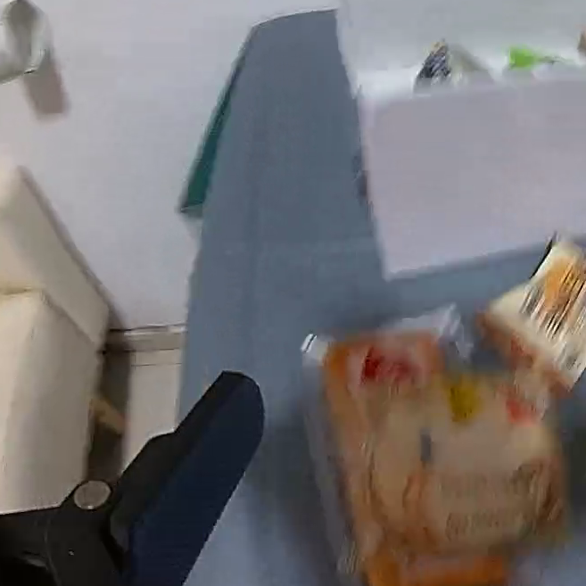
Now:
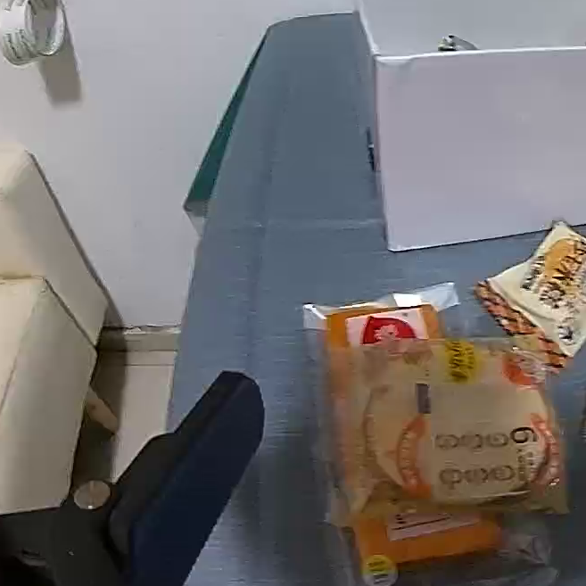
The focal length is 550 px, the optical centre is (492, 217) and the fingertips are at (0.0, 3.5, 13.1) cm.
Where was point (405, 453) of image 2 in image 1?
[412, 499]
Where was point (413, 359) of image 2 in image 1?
[415, 401]
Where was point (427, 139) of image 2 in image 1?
[419, 171]
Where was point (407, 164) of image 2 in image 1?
[399, 195]
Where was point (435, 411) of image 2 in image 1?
[440, 455]
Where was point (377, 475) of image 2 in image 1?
[386, 522]
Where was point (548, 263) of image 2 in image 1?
[548, 288]
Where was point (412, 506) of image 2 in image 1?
[421, 549]
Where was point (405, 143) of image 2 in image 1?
[396, 176]
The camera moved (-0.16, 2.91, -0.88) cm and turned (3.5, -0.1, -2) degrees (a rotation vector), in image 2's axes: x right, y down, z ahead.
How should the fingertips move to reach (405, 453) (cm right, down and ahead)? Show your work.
In image 1: (412, 499)
Lens distortion: too large to triangulate
Estimated depth ≈ 18.7 cm
Right of the camera ≈ -3.2 cm
Down from the camera ≈ 8.6 cm
From the fingertips = (right, down, depth) - fingertips = (-3.2, 8.6, 18.7) - (0.0, 3.5, 13.1) = (-3.2, 5.1, 5.6) cm
Would the fingertips close on that exact spot? no
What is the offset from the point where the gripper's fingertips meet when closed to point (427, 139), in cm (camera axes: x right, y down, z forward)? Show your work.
In image 1: (419, 171)
Lens distortion: small
Corrected for the turn = (419, 171) rotated by (-3.5, 0.1, 2) degrees = (421, 202)
Disparity in y = 202 - 139 = 63 px
Pixels from centre = 202 - 217 = -15 px
Depth = (focal length × move down - pixels from centre × move ahead) / disparity = (550 × 2.91 - (-15) × (-0.88)) / 63 = (1600.5 - 13.2) / 63 = 1587.3 / 63 = 25.2 cm
Right of the camera = (x - centre x) × depth / focal length = (427 - 492) × 25.2 / 550 = -3.0 cm
Down from the camera = (y - centre y) × depth / focal length = (139 - 217) × 25.2 / 550 = -3.6 cm
From the fingertips = (right, down, depth) - fingertips = (-3.0, -3.6, 25.2) - (0.0, 3.5, 13.1) = (-3.0, -7.1, 12.1) cm
Would the fingertips close on that exact spot? no
